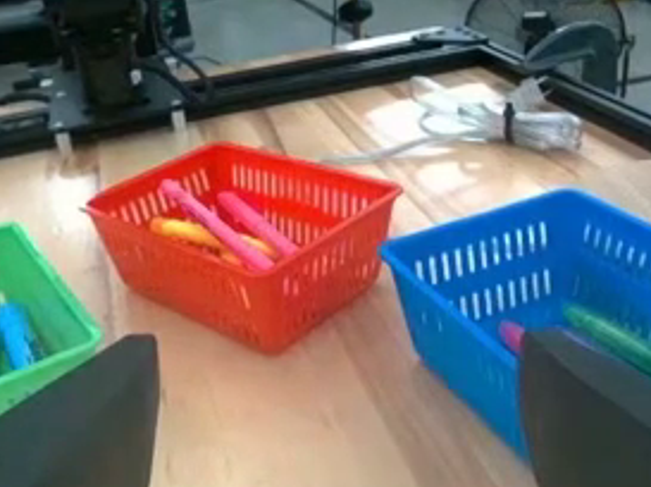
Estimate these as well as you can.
Horizontal centring requires the blue basket at [549, 251] to move toward the left.
In this photo, the way the blue basket at [549, 251] must go, left or right, to reach the red basket at [320, 204] is left.
